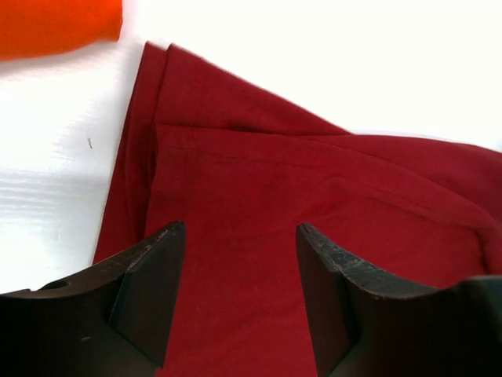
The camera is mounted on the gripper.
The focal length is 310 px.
> What's the approach distance from the fingertips to the red cloth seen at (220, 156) in cm? Reply in plain English.
Looks like 6.8 cm.
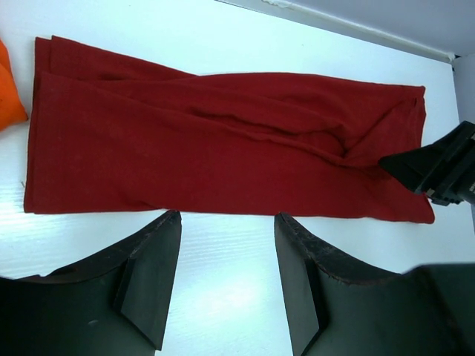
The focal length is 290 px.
> What's the approach distance from the fingertips to the red cloth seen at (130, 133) in cm? Reply in plain English.
Looks like 15.6 cm.
